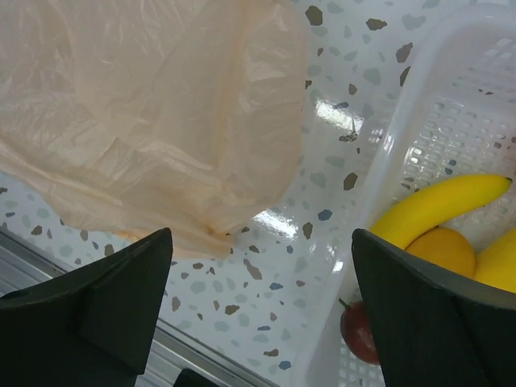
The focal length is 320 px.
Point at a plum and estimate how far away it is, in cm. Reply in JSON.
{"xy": [359, 330], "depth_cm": 30.5}
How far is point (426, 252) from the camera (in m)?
0.285
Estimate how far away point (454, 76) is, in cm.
30.1
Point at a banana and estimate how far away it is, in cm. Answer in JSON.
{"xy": [443, 205], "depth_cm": 28.9}
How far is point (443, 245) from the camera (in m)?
0.284
